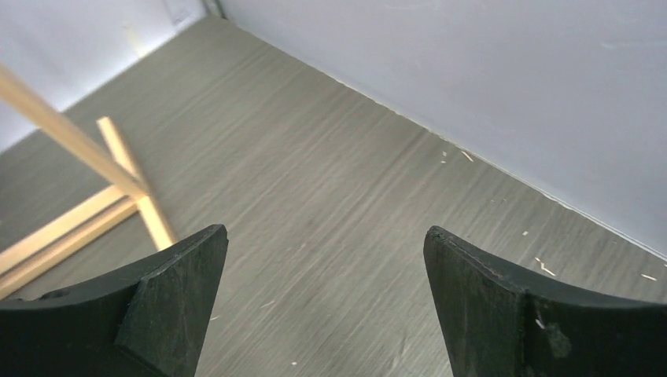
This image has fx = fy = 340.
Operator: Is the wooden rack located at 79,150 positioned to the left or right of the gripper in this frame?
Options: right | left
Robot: left
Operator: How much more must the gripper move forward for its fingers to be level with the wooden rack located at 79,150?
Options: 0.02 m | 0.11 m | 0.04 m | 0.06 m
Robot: 0.11 m
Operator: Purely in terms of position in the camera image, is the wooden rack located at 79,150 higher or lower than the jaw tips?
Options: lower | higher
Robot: higher
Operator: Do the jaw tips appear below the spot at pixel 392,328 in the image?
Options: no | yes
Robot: no
